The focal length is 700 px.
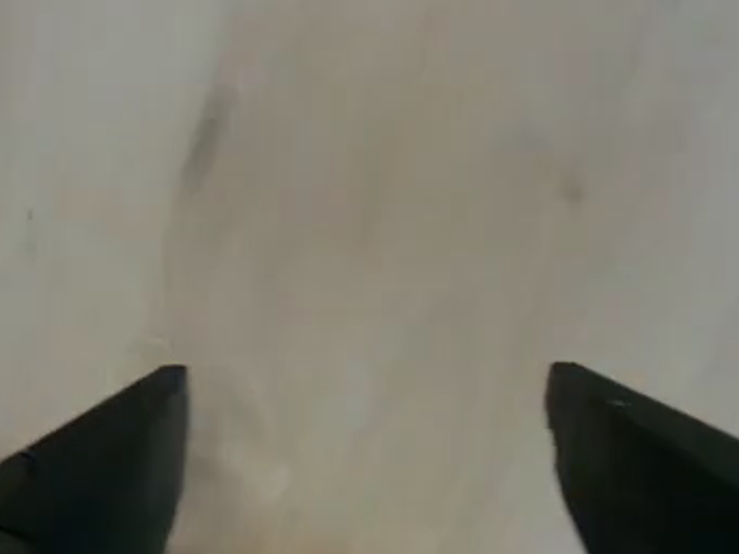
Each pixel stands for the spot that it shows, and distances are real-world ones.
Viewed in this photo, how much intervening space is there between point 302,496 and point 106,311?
0.253 ft

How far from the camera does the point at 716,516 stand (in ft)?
0.215

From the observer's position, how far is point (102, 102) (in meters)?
0.163

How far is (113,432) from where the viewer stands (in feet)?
0.247

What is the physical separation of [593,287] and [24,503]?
161 mm

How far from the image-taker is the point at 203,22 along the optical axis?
0.527 ft

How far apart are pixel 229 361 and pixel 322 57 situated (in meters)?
0.082

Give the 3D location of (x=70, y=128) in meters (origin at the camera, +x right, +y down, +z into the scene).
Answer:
(-0.074, -0.037, 0.163)

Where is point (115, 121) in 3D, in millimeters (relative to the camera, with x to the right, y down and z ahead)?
(-62, -38, 164)

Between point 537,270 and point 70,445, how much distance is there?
0.141 metres

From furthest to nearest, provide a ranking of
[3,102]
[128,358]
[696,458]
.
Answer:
[128,358]
[3,102]
[696,458]

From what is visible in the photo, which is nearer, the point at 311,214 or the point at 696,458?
the point at 696,458

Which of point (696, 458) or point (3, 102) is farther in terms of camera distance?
point (3, 102)

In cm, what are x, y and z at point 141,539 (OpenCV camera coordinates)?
(-2.8, 3.2, 8.1)

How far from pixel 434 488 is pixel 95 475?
15.1 centimetres

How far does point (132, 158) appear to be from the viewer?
0.167m

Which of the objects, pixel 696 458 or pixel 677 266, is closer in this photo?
pixel 696 458

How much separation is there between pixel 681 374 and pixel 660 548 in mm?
142

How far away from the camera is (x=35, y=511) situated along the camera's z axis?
58 mm

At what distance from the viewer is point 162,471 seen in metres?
0.089

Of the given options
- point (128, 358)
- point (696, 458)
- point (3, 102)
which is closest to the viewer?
point (696, 458)

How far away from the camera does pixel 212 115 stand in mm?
167

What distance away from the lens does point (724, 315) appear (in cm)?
20.0
